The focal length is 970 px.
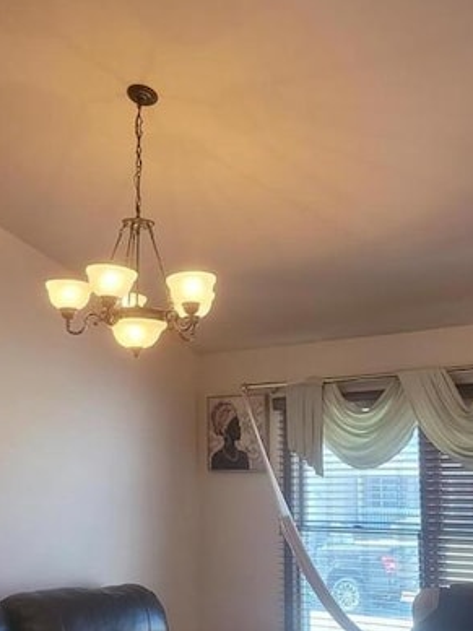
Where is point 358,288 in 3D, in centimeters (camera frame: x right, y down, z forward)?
(64, -14, 510)

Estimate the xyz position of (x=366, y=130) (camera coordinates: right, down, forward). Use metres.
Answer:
(0.51, -0.72, 3.78)

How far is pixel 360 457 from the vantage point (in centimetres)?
544

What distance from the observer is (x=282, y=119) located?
12.5 feet

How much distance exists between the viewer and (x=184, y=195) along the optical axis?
453 centimetres

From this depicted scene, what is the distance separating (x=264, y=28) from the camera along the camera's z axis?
334 cm

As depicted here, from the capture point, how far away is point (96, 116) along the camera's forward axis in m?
4.03

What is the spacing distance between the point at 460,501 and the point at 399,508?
0.37 meters

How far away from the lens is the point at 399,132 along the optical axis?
376 cm

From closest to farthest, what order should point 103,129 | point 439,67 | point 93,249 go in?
point 439,67 → point 103,129 → point 93,249

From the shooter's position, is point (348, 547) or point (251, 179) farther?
point (348, 547)

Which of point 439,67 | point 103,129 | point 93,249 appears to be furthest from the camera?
point 93,249

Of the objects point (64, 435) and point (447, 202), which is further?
point (64, 435)

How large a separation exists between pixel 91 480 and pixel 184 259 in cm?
144

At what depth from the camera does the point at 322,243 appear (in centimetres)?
472

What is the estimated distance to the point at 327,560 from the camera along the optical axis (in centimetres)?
564

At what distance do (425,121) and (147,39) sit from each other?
1.08 meters

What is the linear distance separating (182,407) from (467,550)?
2044mm

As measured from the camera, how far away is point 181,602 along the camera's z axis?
6073 millimetres

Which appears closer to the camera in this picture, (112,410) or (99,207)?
(99,207)

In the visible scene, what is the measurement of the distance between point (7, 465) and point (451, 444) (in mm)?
2341

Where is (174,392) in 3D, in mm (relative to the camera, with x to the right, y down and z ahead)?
(-398, 495, 6213)

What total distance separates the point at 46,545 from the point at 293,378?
1.76 metres
